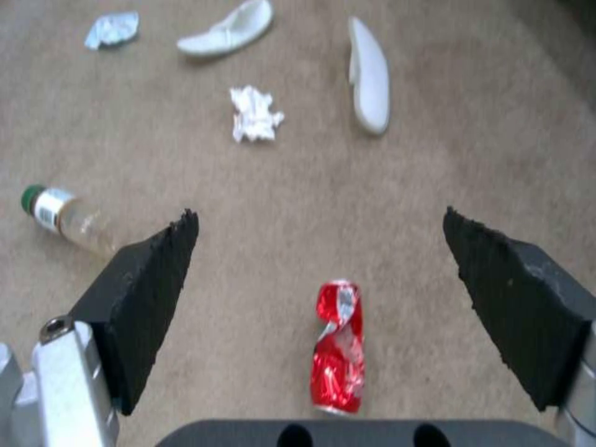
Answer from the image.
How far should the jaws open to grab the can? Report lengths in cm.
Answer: 5.8 centimetres
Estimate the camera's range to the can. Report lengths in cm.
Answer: 34.6 centimetres
